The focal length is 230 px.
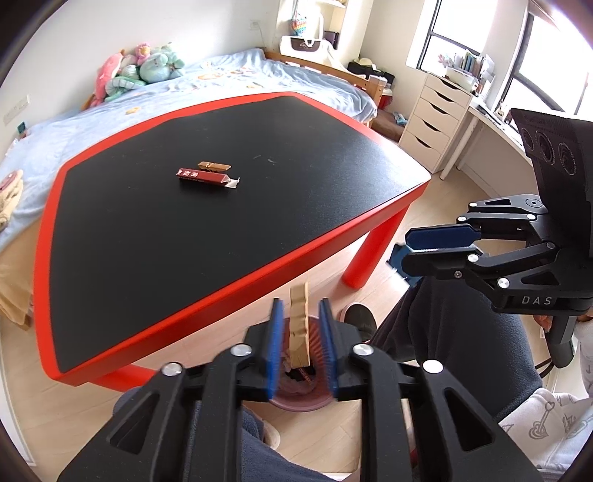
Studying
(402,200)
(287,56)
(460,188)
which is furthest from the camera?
(460,188)

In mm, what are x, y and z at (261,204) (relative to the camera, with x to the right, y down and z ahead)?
(-47, -58, 278)

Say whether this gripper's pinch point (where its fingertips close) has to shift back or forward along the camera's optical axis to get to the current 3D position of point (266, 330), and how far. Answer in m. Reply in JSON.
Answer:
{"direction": "back", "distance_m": 0.038}

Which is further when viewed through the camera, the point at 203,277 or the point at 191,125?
the point at 191,125

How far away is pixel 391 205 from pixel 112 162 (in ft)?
1.664

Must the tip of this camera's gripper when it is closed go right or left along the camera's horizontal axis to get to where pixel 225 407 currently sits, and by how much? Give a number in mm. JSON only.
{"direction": "left", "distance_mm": 20}

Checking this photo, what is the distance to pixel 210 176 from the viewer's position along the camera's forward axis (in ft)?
0.915

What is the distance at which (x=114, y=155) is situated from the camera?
313 mm

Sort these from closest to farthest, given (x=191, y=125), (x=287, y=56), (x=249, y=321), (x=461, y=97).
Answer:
(x=191, y=125)
(x=249, y=321)
(x=461, y=97)
(x=287, y=56)

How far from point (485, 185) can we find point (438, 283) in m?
1.960

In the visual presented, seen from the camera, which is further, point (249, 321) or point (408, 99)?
point (408, 99)

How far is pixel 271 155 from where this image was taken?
347 mm

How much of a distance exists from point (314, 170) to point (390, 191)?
12.6 cm

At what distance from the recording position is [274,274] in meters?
0.235

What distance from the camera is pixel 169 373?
0.060 m

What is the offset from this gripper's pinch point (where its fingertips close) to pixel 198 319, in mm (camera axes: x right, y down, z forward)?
(-100, 33, 71)

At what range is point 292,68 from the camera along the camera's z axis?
3.348 ft

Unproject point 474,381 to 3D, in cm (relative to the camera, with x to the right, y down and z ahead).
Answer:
(19.4, 14.5, 16.6)

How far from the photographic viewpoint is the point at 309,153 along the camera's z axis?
366 mm

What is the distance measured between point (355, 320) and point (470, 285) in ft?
1.894

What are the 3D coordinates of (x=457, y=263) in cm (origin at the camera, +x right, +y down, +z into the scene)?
(9.6, 0.7, 11.5)

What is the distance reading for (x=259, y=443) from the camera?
0.163 meters

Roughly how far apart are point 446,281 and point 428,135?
1467 millimetres

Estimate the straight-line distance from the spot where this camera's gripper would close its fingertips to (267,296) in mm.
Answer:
598

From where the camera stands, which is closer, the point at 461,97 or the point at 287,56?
the point at 461,97

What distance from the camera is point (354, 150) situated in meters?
0.398

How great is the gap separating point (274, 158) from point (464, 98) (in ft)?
4.642
